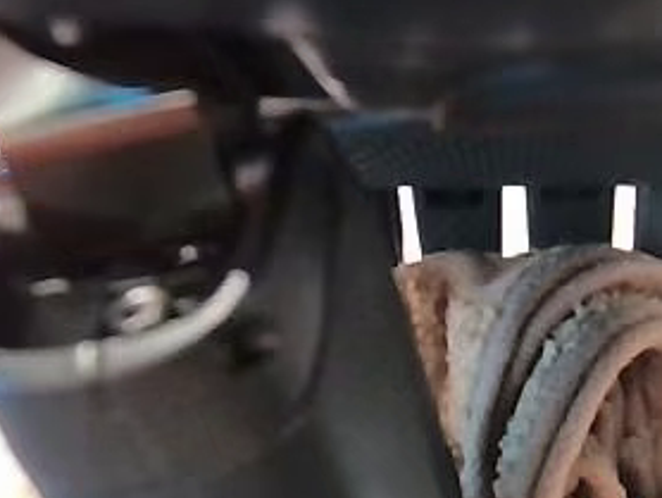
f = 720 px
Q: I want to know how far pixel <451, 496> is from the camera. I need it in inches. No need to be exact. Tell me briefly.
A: 3 inches from the camera.
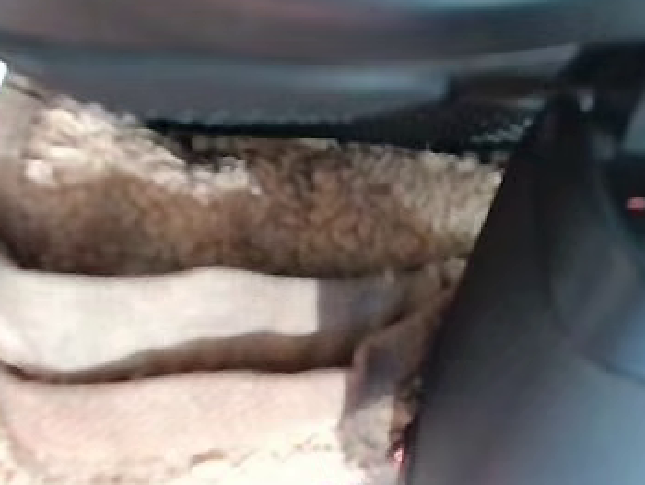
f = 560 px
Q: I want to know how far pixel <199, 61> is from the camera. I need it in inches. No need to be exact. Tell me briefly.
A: 3 inches from the camera.
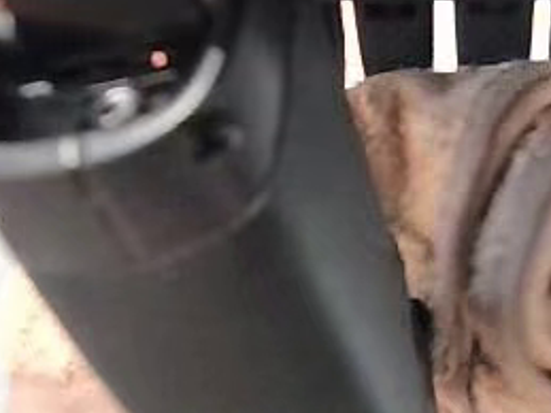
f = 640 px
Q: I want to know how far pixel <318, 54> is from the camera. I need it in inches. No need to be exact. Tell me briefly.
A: 3 inches from the camera.
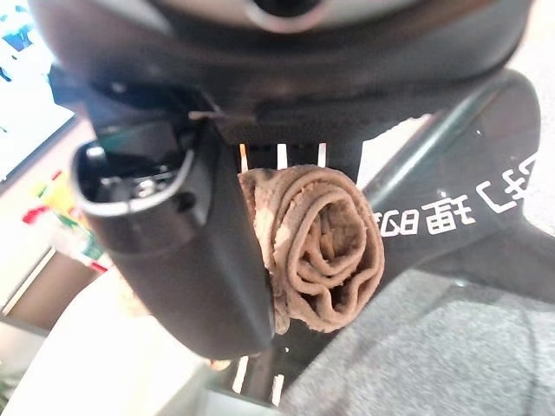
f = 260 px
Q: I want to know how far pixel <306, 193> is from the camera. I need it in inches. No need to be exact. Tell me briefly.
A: 3 inches from the camera.
